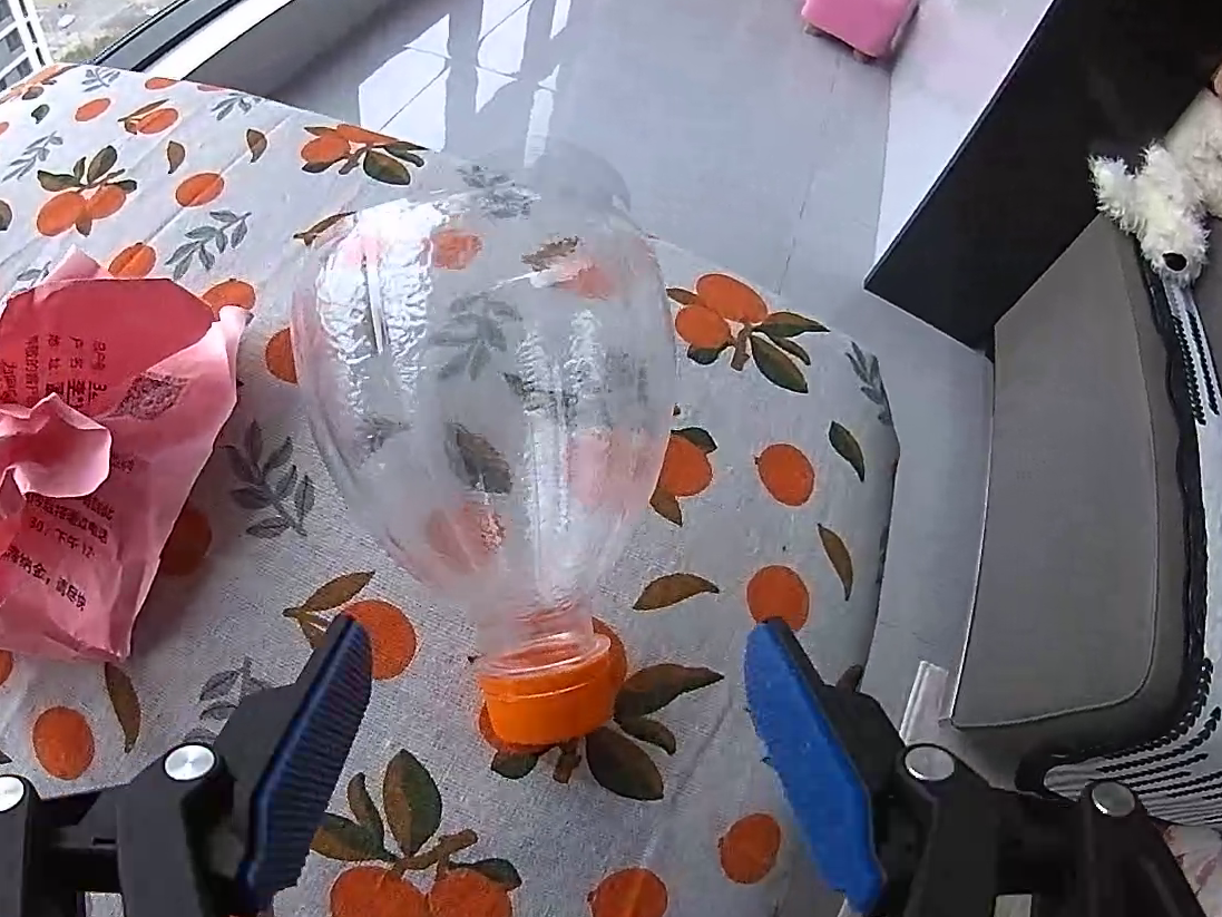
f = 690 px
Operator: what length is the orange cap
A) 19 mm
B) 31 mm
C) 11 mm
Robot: B)
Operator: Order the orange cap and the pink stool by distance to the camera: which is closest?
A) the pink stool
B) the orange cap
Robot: B)
